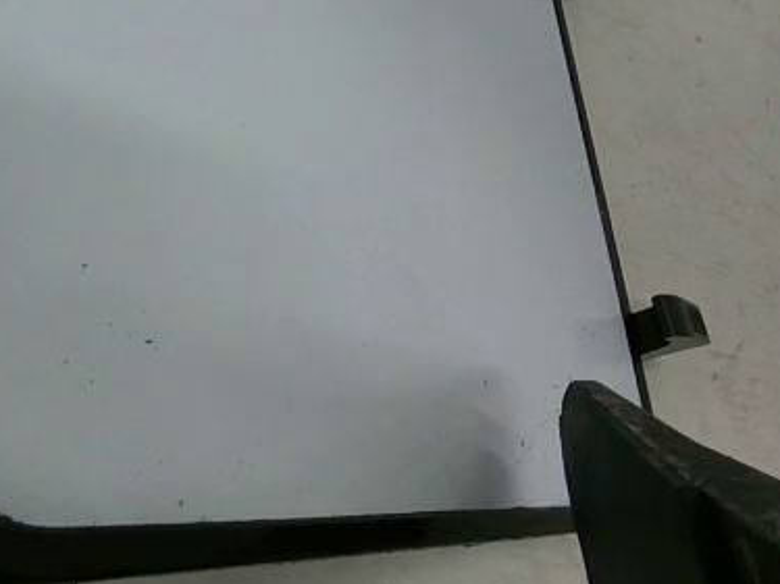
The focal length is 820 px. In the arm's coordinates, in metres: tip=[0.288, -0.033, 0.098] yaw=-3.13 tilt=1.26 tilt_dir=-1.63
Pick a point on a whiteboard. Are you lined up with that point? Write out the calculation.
Whiteboard: at (265, 260)
Spot straight below the gripper: (333, 397)
Offset right in the picture ≈ -0.017 m
Offset up in the picture ≈ 0.012 m
Picture right, in the arm's axes = (cos(yaw), sin(yaw)) = (cos(-3.13), sin(-3.13)) = (-1.000, -0.012)
Picture up, in the arm's axes = (-sin(yaw), cos(yaw)) = (0.012, -1.000)
Move = offset right × picture right + offset up × picture up = -0.017 × (-1.000, -0.012) + 0.012 × (0.012, -1.000) = (0.017, -0.012) m
New position = tip + move = (0.288, -0.033) + (0.017, -0.012) = (0.305, -0.045) m
Length of the move = √(0.017² + (-0.012)²) = 0.021 m
Lined up (within 0.02 m)? 0.021 ≥ 0.02, so no
